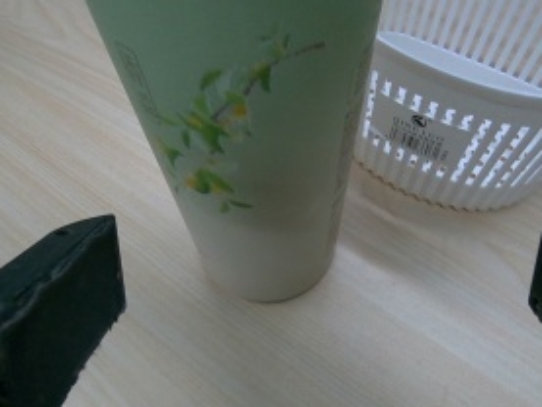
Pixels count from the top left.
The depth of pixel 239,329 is 22.3 centimeters.
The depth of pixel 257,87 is 10.0 centimeters.
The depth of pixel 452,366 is 20.8 centimeters.
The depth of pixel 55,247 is 7.6 centimeters.
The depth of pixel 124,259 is 24.8 centimeters.
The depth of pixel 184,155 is 12.6 centimeters.
